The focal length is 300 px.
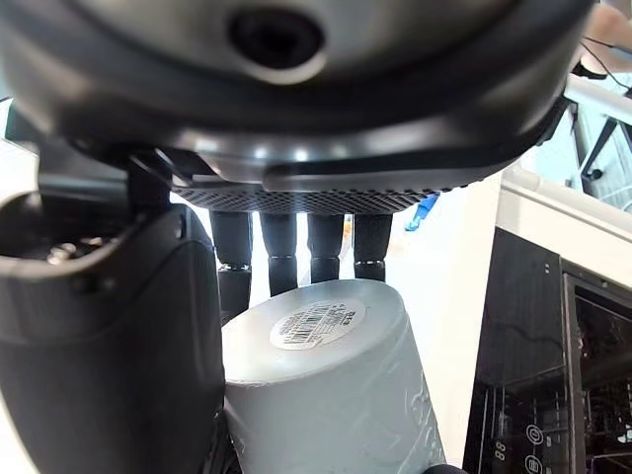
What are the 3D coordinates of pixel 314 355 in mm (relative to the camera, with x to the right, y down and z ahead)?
(0, 28, 77)

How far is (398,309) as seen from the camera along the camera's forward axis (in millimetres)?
87

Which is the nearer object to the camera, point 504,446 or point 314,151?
point 314,151

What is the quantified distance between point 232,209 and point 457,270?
0.301 metres

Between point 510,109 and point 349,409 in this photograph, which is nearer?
point 510,109

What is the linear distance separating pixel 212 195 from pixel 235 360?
0.148 feet

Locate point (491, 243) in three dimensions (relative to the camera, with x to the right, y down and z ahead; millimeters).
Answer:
(194, -4, 324)

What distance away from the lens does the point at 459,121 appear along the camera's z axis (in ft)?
0.164

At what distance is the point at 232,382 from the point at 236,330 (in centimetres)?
2.6

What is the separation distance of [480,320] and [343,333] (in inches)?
9.33

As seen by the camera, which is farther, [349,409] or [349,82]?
[349,409]

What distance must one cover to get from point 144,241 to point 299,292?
0.253 ft

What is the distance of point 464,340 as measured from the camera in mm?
259

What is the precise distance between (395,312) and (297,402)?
36 millimetres

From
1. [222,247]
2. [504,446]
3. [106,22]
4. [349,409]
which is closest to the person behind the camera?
[106,22]

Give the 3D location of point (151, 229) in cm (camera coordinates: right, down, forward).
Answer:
(-2.7, -0.3, 5.0)

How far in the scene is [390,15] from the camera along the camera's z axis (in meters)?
0.038

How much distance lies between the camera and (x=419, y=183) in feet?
0.206

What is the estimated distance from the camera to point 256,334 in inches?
3.66

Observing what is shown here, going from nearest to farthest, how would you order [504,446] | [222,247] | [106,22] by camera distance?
[106,22] → [222,247] → [504,446]

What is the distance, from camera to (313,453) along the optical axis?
0.072 meters

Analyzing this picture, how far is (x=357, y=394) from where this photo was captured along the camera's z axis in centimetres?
7.4

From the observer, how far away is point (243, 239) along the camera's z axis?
0.422 ft
